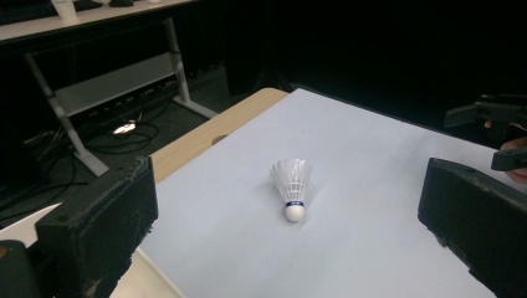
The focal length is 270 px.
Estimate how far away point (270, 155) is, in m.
0.491
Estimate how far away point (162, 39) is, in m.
1.946
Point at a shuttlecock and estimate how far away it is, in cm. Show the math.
Pixel: (292, 183)
Edges: (291, 159), (291, 221)
Apparent size = 221 - 159 = 62 px
Physical size ~ 8.6 cm
Depth = focal length * physical size / apparent size = 270 * 8.6 / 62 = 37.5 cm
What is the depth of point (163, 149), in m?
0.543
